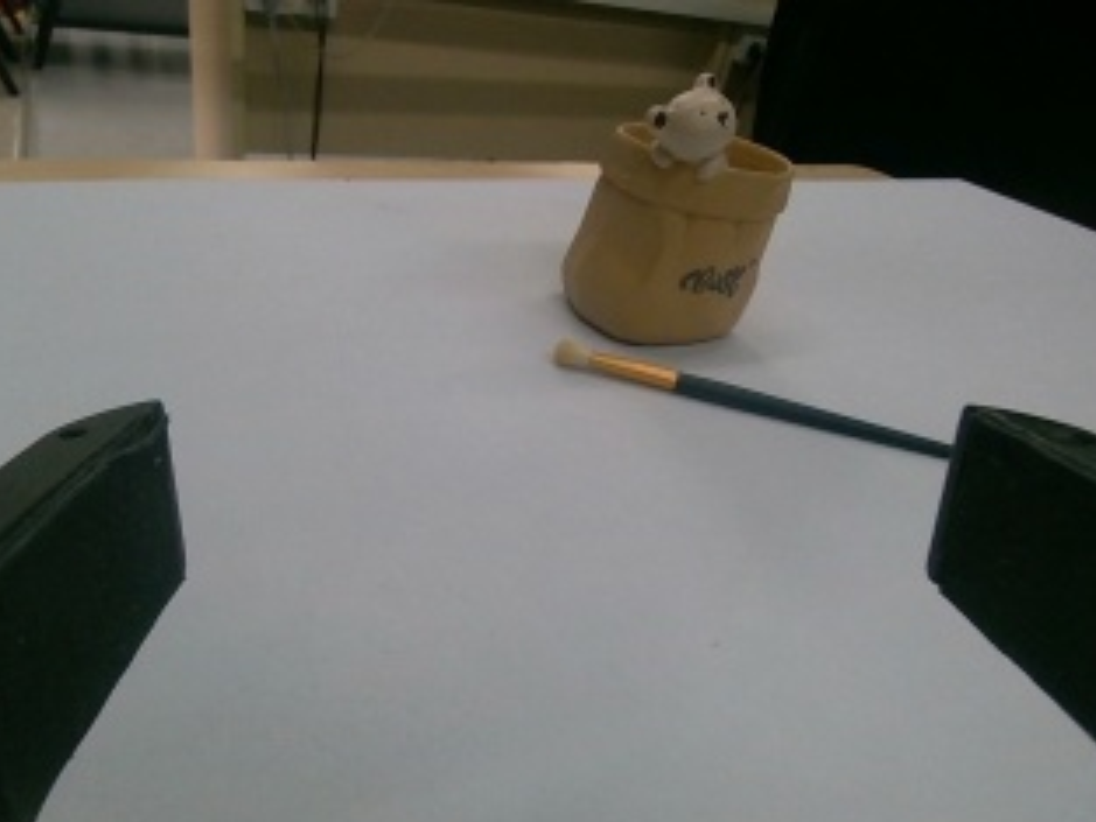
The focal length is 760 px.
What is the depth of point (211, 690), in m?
0.16
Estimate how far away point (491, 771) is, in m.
0.16
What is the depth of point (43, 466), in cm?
7.4
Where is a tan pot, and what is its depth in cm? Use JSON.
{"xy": [663, 253], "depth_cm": 30.2}
